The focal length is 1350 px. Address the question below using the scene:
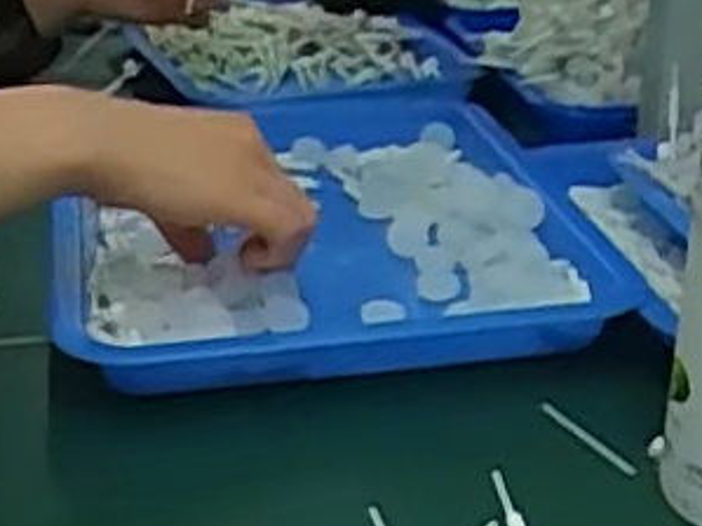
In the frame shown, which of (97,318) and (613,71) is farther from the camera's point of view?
(613,71)

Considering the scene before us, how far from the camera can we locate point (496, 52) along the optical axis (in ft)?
3.01

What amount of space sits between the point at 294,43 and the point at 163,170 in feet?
1.57

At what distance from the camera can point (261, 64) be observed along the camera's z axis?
40.33 inches

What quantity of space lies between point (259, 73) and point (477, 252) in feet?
1.24

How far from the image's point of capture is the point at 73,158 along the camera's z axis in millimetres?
567

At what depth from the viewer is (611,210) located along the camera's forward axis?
0.75 metres

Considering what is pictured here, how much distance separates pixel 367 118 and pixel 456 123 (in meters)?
0.07

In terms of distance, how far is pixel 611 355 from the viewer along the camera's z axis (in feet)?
1.94

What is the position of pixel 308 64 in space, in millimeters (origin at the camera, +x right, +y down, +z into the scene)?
(-32, -153, 1061)

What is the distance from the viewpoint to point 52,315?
576 mm

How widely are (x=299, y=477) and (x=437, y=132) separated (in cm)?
37.7

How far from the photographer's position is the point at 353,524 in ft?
1.75

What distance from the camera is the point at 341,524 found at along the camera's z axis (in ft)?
1.74

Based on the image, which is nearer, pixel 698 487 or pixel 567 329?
pixel 698 487

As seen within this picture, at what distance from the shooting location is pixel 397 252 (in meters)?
0.73

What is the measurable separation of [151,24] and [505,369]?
470mm

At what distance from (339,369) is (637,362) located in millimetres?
129

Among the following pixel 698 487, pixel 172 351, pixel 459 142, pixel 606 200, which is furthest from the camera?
pixel 459 142

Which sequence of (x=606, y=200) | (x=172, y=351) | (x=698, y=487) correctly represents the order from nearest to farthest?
(x=698, y=487) < (x=172, y=351) < (x=606, y=200)

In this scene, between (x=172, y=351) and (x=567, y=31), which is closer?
(x=172, y=351)

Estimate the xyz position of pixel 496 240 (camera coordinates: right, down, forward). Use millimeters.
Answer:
(76, -12, 703)

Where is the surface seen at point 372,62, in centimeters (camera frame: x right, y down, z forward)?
(1.6, -15.2, 103.8)
